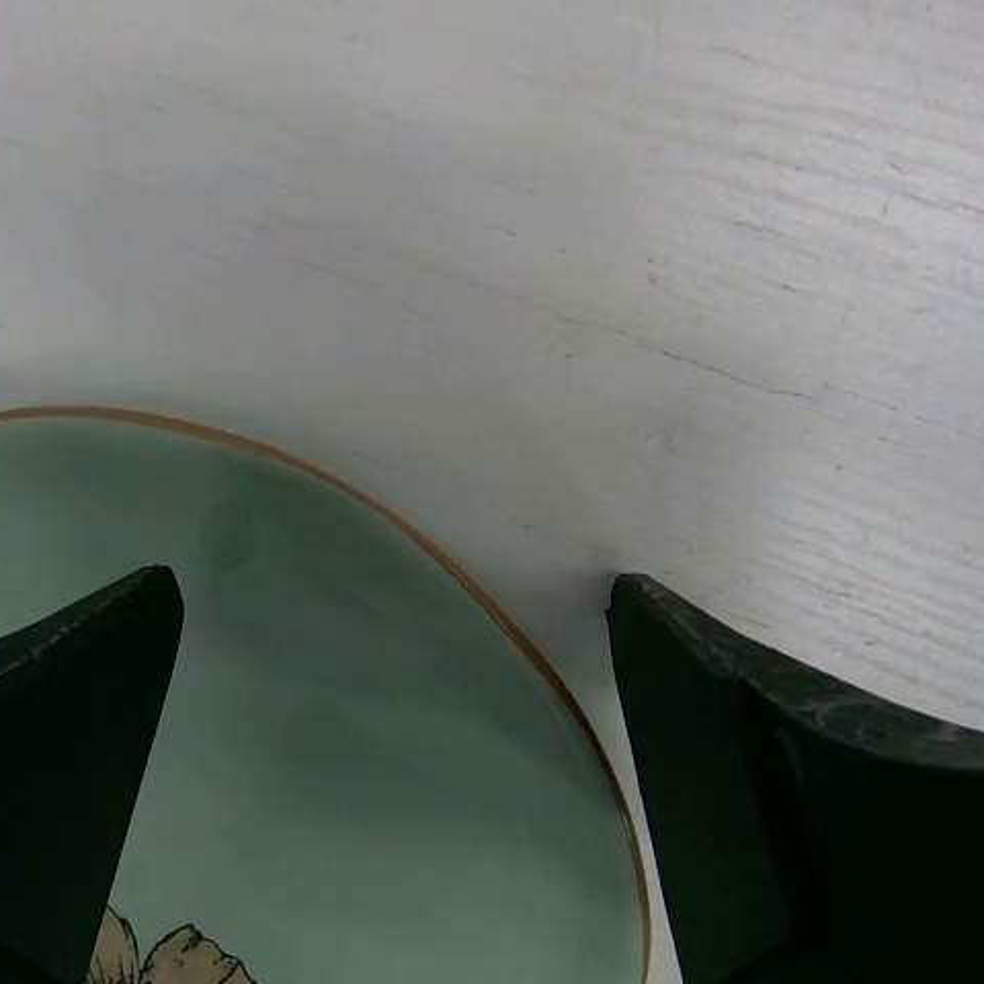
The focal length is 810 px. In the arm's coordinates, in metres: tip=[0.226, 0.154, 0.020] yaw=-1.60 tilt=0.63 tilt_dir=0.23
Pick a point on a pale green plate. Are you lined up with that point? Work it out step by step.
Pale green plate: pixel (382, 804)
Going straight down, the gripper lands at: (392, 587)
Offset right in the picture: about -0.004 m
Offset up in the picture: about -0.055 m
Picture right, in the arm's axes = (cos(yaw), sin(yaw)) = (cos(-1.60), sin(-1.60)) = (-0.029, -1.000)
Picture up, in the arm's axes = (-sin(yaw), cos(yaw)) = (1.000, -0.029)
Move = offset right * picture right + offset up * picture up = -0.004 * (-0.029, -1.000) + (-0.055) * (1.000, -0.029) = (-0.055, 0.006) m
Target = tip + move = (0.226, 0.154) + (-0.055, 0.006) = (0.171, 0.160) m
Distance to move = sqrt((-0.055)^2 + 0.006^2) = 0.055 m
Lined up (within 0.02 m)? 0.055 >= 0.02, so no
